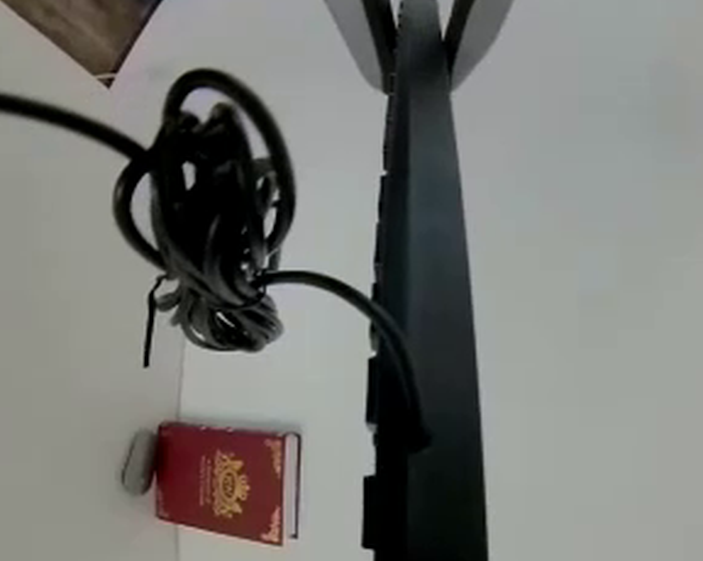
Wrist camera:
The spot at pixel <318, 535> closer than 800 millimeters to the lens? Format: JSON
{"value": true}

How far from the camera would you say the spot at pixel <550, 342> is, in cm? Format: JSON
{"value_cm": 47.1}

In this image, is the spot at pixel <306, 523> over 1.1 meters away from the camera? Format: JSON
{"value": false}

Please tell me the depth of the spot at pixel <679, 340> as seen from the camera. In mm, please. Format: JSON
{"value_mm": 402}

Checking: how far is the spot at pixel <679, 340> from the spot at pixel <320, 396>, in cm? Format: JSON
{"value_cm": 55.9}

